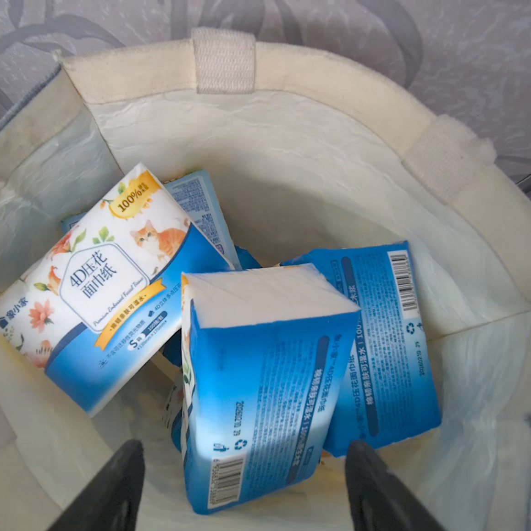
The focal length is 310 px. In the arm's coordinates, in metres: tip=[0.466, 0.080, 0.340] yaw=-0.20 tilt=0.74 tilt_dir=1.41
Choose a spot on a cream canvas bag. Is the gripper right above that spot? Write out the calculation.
Cream canvas bag: pixel (336, 167)
Going straight down, the gripper lands at: (248, 419)
Gap right in the image ≈ 0.067 m
Gap up in the image ≈ 0.165 m
Image right, in the arm's axes = (cos(yaw), sin(yaw)) = (cos(-0.20), sin(-0.20)) = (0.980, -0.199)
Image up, in the arm's axes = (-sin(yaw), cos(yaw)) = (0.199, 0.980)
Move = gap right × image right + gap up × image up = 0.067 × (0.980, -0.199) + 0.165 × (0.199, 0.980) = (0.098, 0.148) m
Goal = tip + move = (0.466, 0.080) + (0.098, 0.148) = (0.564, 0.228) m
Length of the move = √(0.098² + 0.148²) = 0.178 m
Lined up (within 0.02 m)? 0.178 ≥ 0.02, so no
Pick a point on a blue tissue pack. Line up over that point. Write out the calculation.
Blue tissue pack: pixel (388, 402)
Going straight down, the gripper lands at: (248, 419)
Gap right in the image ≈ 0.095 m
Gap up in the image ≈ 0.004 m
Image right, in the arm's axes = (cos(yaw), sin(yaw)) = (cos(-0.20), sin(-0.20)) = (0.980, -0.199)
Image up, in the arm's axes = (-sin(yaw), cos(yaw)) = (0.199, 0.980)
Move = gap right × image right + gap up × image up = 0.095 × (0.980, -0.199) + 0.004 × (0.199, 0.980) = (0.094, -0.015) m
Goal = tip + move = (0.466, 0.080) + (0.094, -0.015) = (0.560, 0.065) m
Length of the move = √(0.094² + (-0.015)²) = 0.095 m
Lined up to begin with (within 0.02 m)? 0.095 ≥ 0.02, so no
